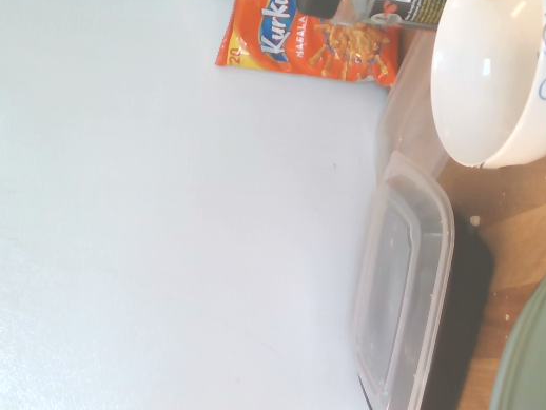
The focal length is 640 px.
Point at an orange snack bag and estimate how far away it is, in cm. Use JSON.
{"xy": [270, 36], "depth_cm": 71.6}
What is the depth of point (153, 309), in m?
0.61
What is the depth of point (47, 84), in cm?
65.5
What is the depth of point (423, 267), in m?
0.47
